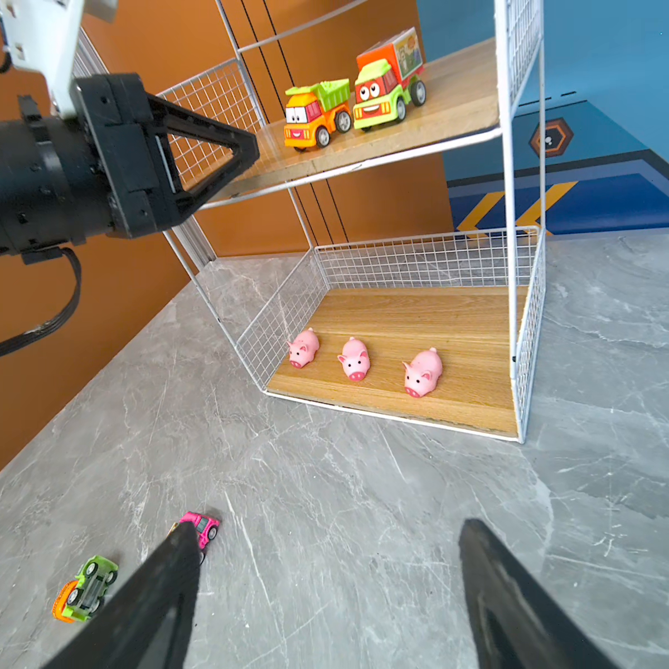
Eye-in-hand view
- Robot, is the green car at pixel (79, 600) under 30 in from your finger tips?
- Yes.
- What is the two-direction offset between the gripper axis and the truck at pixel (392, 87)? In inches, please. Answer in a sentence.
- The lateral and vertical move bringing the gripper in line with the truck at pixel (392, 87) is 1.5 in to the right and 4.1 in up.
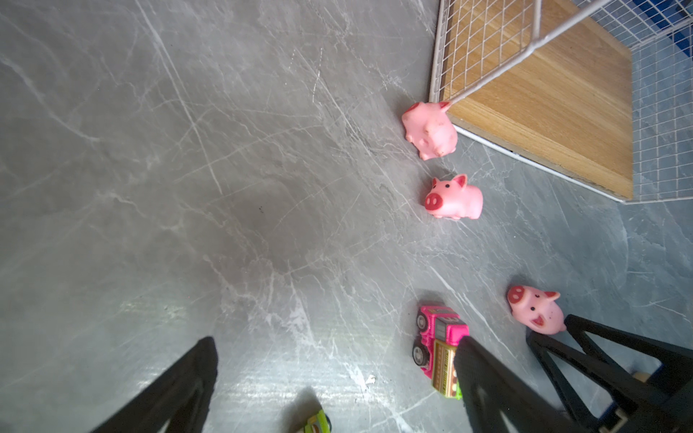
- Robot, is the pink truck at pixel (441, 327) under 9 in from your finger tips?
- Yes.
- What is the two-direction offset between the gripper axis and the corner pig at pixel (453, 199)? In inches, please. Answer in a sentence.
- The lateral and vertical move bringing the gripper in line with the corner pig at pixel (453, 199) is 3.4 in to the right and 0.6 in up.
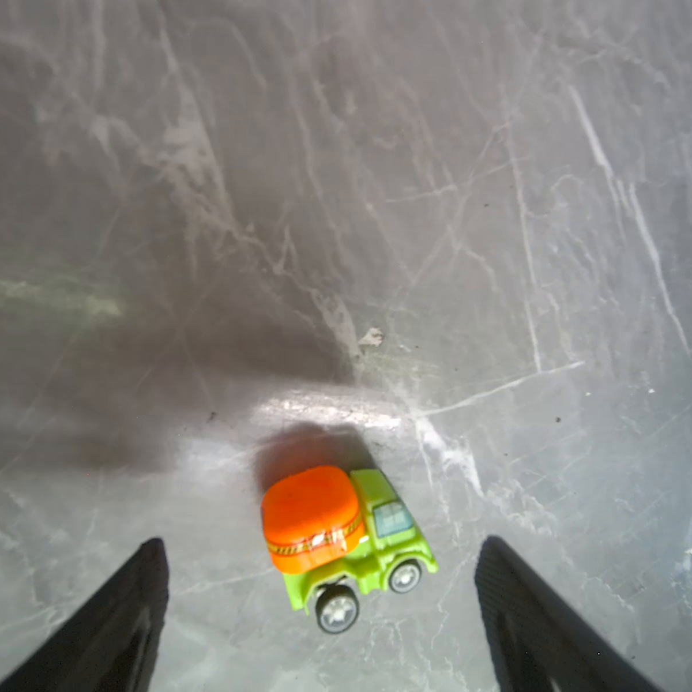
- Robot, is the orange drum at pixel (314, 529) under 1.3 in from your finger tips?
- Yes.
